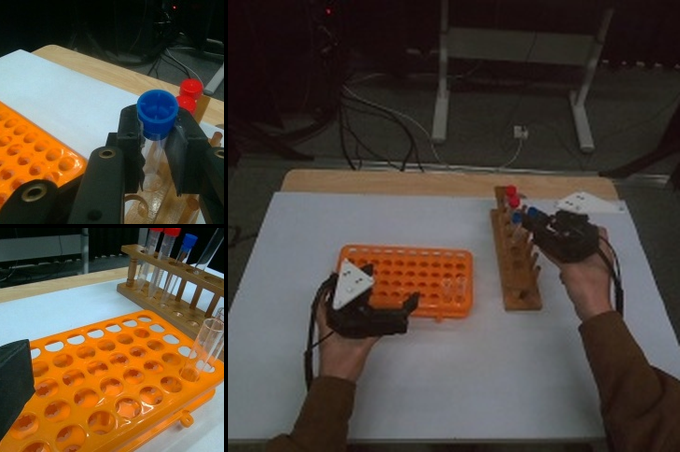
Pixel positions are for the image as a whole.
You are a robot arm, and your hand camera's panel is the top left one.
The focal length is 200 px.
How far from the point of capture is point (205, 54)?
174.4 centimetres

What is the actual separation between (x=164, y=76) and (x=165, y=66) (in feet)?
0.49

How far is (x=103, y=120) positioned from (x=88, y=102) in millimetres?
60

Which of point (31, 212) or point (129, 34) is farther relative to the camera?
point (129, 34)

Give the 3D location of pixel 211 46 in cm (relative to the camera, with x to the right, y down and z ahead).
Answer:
(94.1, -62.4, 182.4)

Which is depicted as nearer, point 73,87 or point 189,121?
point 189,121

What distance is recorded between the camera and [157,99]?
0.275 ft

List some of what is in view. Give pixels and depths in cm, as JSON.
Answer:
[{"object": "blue cap", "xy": [158, 109], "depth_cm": 8.6}]

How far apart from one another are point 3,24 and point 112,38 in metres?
0.70

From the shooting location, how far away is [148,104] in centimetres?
8.5

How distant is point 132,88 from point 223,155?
37.8 centimetres

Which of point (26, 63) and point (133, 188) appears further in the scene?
point (26, 63)

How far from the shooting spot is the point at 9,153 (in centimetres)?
25.4

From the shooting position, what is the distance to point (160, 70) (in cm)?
160.7

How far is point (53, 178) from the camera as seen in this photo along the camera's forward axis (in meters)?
0.23

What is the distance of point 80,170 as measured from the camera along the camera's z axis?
8.83 inches

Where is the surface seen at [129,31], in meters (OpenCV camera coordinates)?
(0.129, -0.588, 1.467)

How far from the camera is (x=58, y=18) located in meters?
1.44
